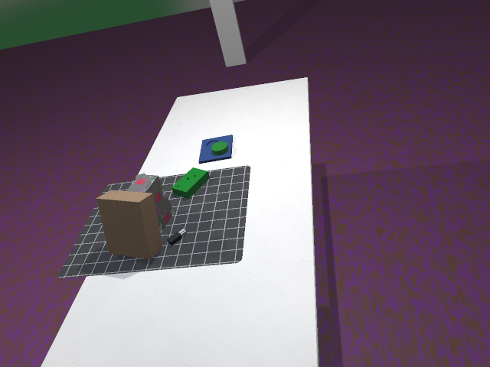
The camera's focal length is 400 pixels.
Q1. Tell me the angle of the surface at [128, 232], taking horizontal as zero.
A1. About 71 deg.

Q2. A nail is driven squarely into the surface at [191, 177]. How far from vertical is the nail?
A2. About 0 deg.

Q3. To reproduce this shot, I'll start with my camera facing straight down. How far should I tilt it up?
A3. About 53 deg.

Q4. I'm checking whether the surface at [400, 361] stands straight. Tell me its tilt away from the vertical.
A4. About 90 deg.

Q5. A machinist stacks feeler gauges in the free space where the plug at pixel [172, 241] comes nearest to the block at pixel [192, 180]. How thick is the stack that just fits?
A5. About 11.7 cm.

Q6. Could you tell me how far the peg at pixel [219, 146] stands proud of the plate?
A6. About 1.6 cm.

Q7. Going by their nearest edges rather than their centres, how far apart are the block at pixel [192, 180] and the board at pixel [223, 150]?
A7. About 4.7 cm.

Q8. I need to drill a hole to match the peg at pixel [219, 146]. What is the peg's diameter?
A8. About 4.7 cm.

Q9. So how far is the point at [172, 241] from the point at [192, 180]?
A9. About 20.4 cm.

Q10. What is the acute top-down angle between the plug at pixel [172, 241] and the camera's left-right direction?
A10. About 43 deg.

